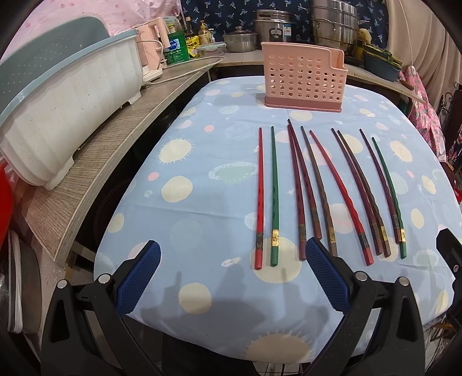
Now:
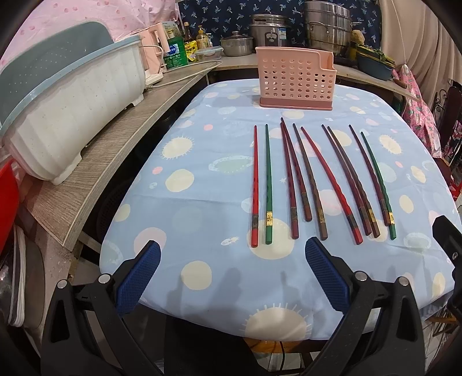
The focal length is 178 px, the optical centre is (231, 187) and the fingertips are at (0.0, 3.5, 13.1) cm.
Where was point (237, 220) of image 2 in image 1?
[240, 238]
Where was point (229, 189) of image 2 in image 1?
[231, 201]
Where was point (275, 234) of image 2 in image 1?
[281, 255]
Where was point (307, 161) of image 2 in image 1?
[317, 170]
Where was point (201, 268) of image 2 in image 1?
[200, 291]
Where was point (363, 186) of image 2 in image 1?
[375, 200]
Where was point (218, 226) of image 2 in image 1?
[218, 244]
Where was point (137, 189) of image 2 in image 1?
[131, 197]
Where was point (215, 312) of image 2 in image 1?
[214, 335]
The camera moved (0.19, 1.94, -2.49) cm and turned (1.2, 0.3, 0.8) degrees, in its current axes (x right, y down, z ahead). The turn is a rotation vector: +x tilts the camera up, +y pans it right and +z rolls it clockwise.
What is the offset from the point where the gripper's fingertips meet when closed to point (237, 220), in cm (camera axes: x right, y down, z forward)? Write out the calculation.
Same point in image 1: (240, 238)
Lens distortion: small
With the camera's turn undone = (240, 238) rotated by (-1.2, -0.3, -0.8) degrees = (240, 242)
Disparity in y = 242 - 220 = 22 px
Pixels from centre = 242 - 187 = 55 px
Depth = (focal length * move down - pixels from centre * move ahead) / disparity = (178 * 1.94 - 55 * (-2.49)) / 22 = (345.32 - (-136.95)) / 22 = 482.27 / 22 = 21.9 cm
Right of the camera = (x - centre x) * depth / focal length = (237 - 231) * 21.9 / 178 = 0.7 cm
Down from the camera = (y - centre y) * depth / focal length = (220 - 187) * 21.9 / 178 = 4.1 cm
From the fingertips = (right, down, depth) - fingertips = (0.7, 4.1, 21.9) - (0.0, 3.5, 13.1) = (0.7, 0.6, 8.8) cm
Would closing now pinch that exact spot? no
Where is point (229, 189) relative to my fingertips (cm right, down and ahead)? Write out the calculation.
Same point in image 1: (231, 201)
Lens distortion: small
With the camera's turn undone = (231, 201) rotated by (-1.2, -0.3, -0.8) degrees = (230, 205)
Disparity in y = 205 - 189 = 16 px
Pixels from centre = 205 - 187 = 18 px
Depth = (focal length * move down - pixels from centre * move ahead) / disparity = (178 * 1.94 - 18 * (-2.49)) / 16 = (345.32 - (-44.82)) / 16 = 390.14 / 16 = 24.4 cm
Right of the camera = (x - centre x) * depth / focal length = (229 - 231) * 24.4 / 178 = -0.3 cm
Down from the camera = (y - centre y) * depth / focal length = (189 - 187) * 24.4 / 178 = 0.3 cm
From the fingertips = (right, down, depth) - fingertips = (-0.3, 0.3, 24.4) - (0.0, 3.5, 13.1) = (-0.3, -3.2, 11.3) cm
Would closing now pinch that exact spot? no
